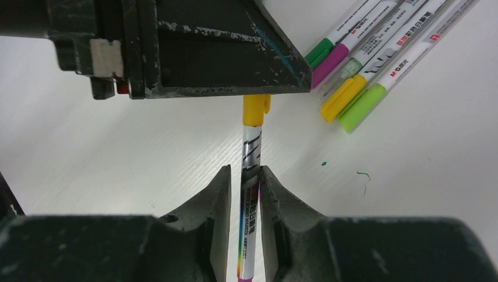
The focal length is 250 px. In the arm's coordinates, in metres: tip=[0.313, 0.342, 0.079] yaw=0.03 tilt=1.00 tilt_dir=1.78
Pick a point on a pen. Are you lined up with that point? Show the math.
Pen: at (251, 147)
Going straight down, the gripper lands at: (244, 170)
Error right in the image ≈ 0.008 m
Error up in the image ≈ 0.013 m
Image right, in the arm's axes = (cos(yaw), sin(yaw)) = (cos(0.03), sin(0.03)) = (1.000, 0.030)
Image up, in the arm's axes = (-sin(yaw), cos(yaw)) = (-0.030, 1.000)
Move = error right × image right + error up × image up = 0.008 × (1.000, 0.030) + 0.013 × (-0.030, 1.000) = (0.008, 0.013) m
New position = tip + move = (0.313, 0.342) + (0.008, 0.013) = (0.321, 0.355) m
Distance to move = √(0.008² + 0.013²) = 0.015 m
Lined up (within 0.02 m)? 0.015 < 0.02, so yes
